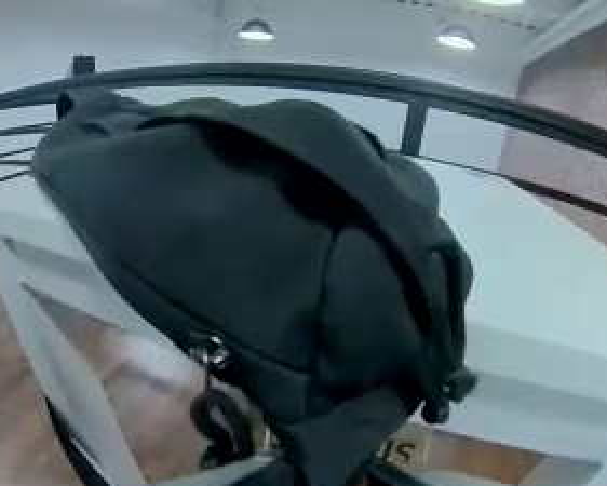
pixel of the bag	262,262
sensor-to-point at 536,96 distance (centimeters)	399
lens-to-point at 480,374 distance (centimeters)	12
